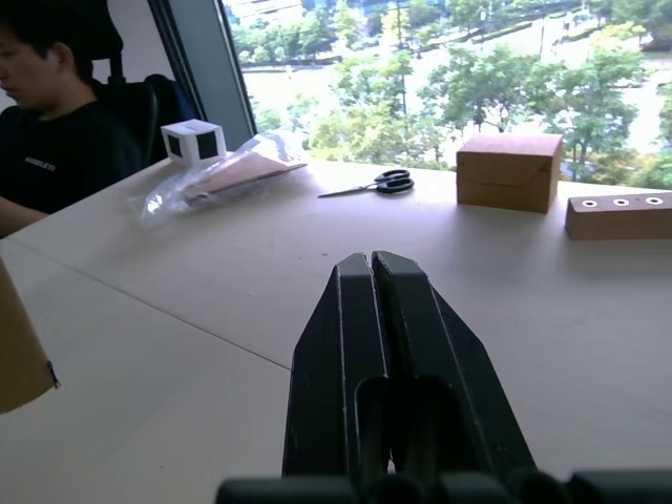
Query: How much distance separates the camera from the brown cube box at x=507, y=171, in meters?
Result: 0.42 meters
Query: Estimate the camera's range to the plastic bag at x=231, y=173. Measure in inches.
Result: 24 inches
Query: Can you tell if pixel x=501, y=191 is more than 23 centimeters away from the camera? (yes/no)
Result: yes
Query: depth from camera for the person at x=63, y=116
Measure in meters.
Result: 0.86 meters
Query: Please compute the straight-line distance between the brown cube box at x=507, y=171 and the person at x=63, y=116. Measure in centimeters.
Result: 90 centimeters
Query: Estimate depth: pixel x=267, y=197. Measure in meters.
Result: 0.61 meters
